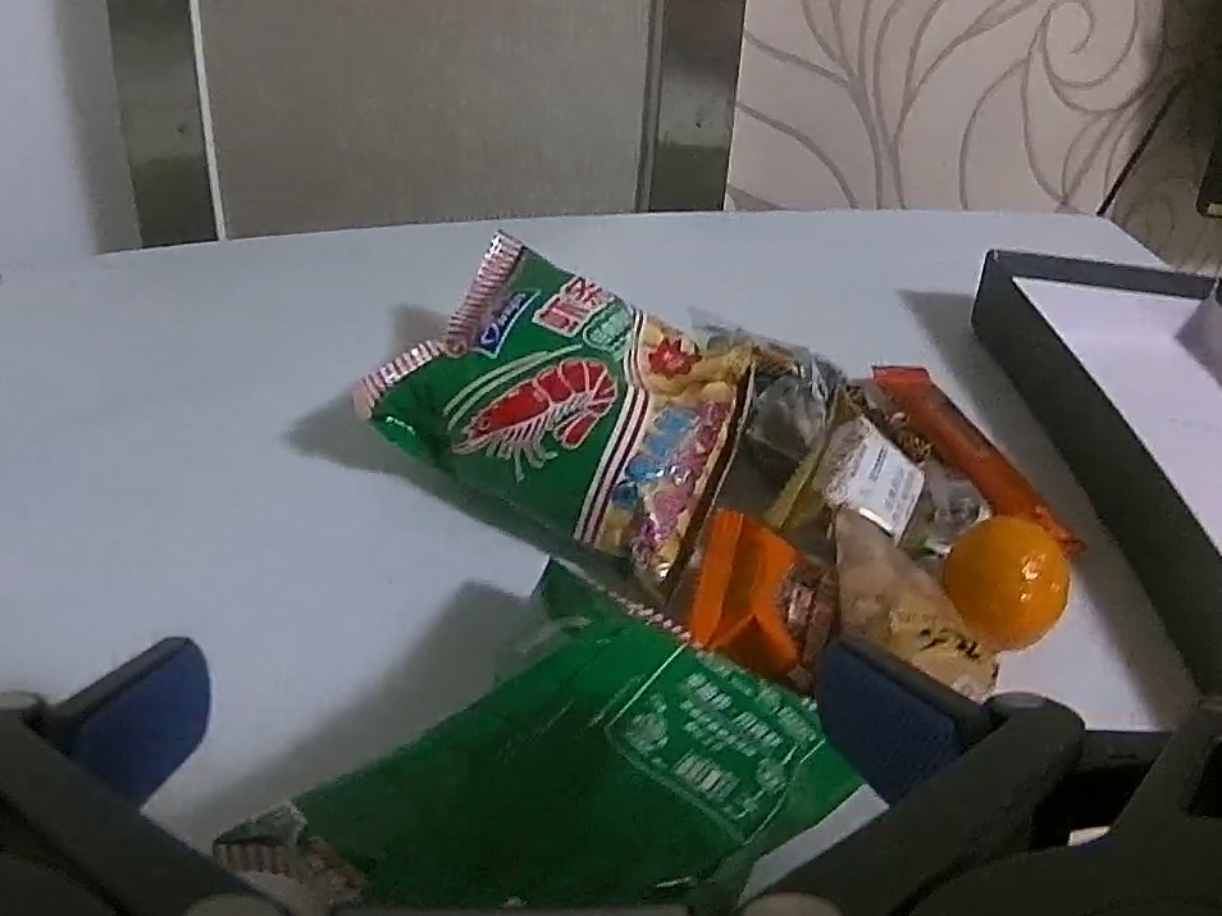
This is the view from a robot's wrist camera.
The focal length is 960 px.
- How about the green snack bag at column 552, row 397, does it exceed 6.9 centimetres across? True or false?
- true
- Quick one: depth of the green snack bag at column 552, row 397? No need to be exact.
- 0.30 metres.
